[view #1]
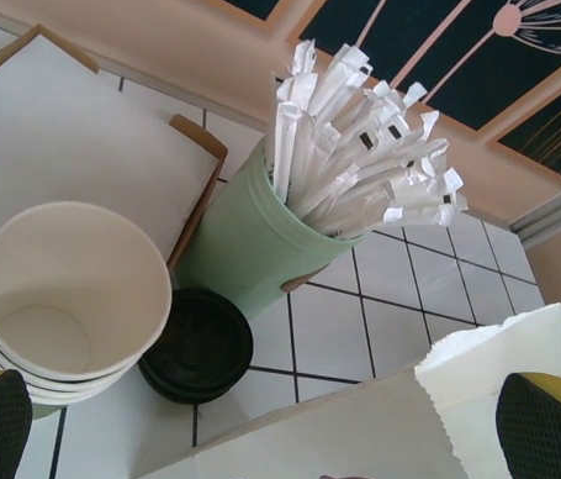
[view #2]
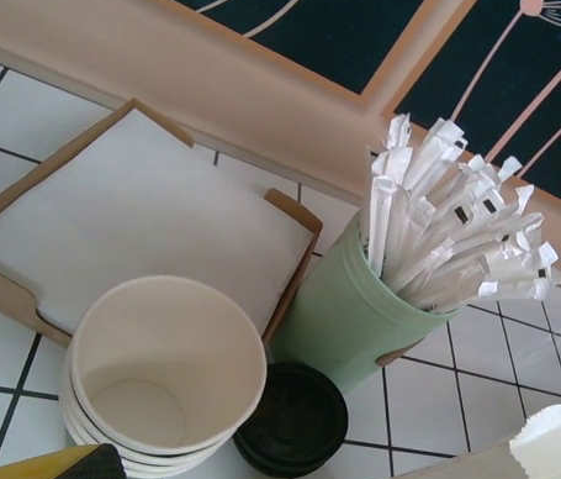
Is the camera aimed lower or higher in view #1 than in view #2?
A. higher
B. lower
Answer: B
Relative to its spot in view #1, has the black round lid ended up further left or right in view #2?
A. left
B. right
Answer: B
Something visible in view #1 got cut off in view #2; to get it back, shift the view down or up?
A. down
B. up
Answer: A
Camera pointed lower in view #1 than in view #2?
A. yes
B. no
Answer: A
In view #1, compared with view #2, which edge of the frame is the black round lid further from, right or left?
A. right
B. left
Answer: A
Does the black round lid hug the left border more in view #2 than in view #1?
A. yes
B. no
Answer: B
